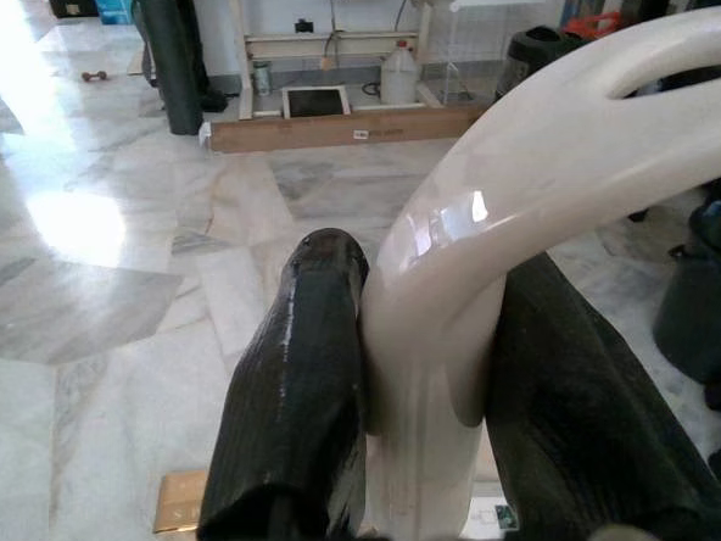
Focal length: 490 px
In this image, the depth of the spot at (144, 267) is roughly 118 centimeters.
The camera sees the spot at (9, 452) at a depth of 82 centimeters.
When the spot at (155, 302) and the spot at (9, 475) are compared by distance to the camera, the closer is the spot at (9, 475).
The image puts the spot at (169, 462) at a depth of 81 centimeters.
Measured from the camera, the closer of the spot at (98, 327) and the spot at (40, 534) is the spot at (40, 534).
